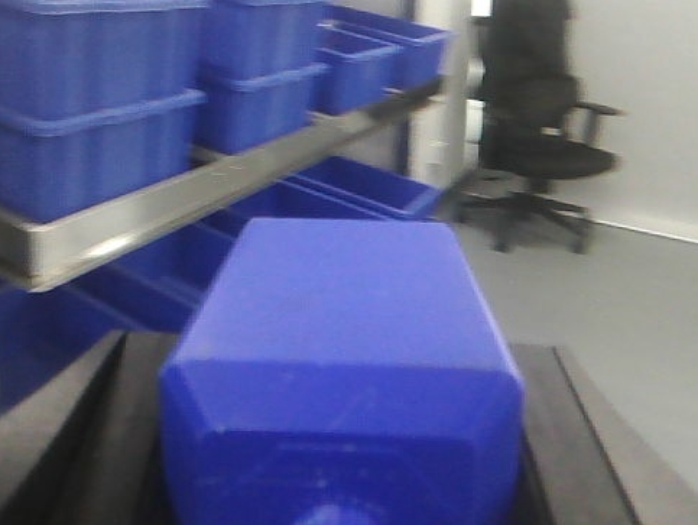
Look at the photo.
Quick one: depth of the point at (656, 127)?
3.165 meters
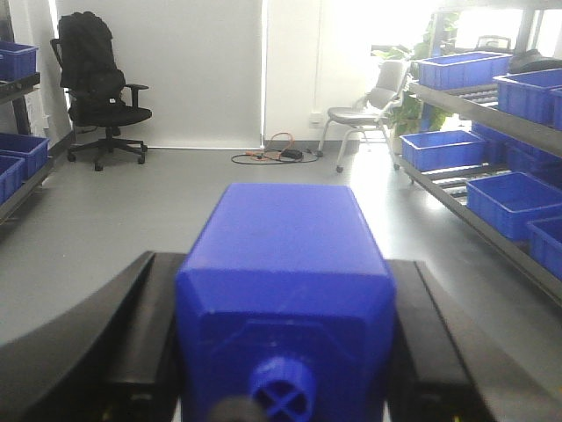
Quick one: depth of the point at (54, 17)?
3.375 meters
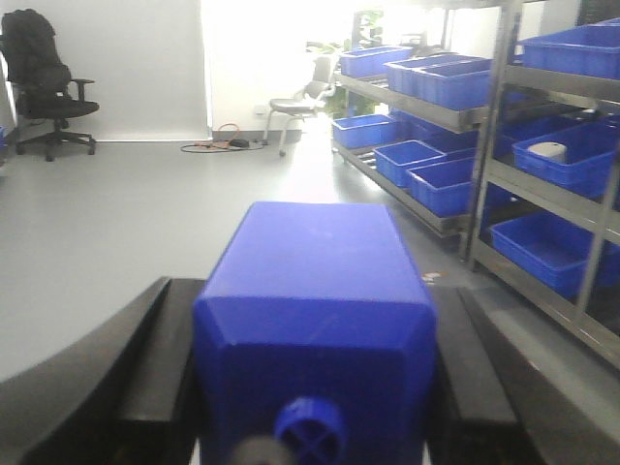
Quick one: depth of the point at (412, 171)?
2.607 meters
